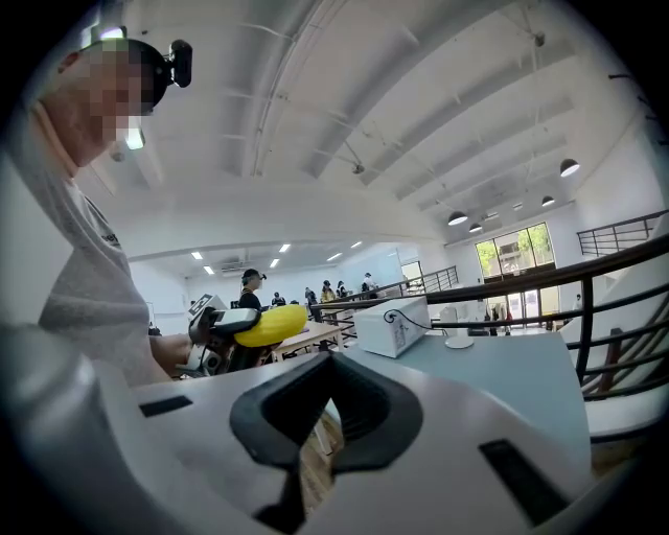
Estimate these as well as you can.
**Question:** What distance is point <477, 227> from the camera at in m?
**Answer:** Close to 4.6 metres.

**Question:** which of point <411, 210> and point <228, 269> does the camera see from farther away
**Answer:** That would be point <228, 269>.

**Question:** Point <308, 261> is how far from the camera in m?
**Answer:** Close to 6.4 metres.

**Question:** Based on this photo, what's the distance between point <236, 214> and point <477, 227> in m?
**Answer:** I'd say 7.3 metres.

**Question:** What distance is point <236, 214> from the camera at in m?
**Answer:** Roughly 2.2 metres from the viewpoint.

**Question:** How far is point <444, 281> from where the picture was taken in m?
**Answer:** The depth is 5.5 metres.

